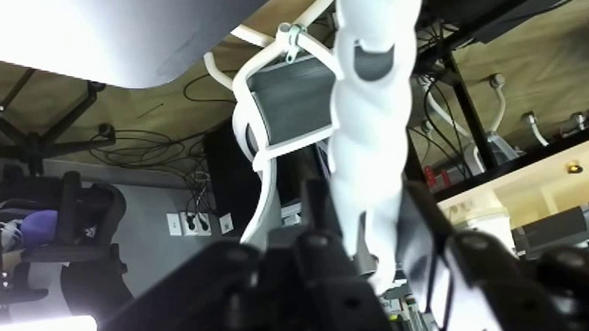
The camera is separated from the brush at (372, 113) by 0.5 feet.
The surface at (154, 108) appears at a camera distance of 7.4 feet.
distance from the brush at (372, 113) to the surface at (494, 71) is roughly 9.2 feet
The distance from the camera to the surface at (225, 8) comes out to 2.0 feet.
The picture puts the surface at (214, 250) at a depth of 0.4 feet.
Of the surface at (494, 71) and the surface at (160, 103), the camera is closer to the surface at (160, 103).
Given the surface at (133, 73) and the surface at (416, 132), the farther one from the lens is the surface at (416, 132).
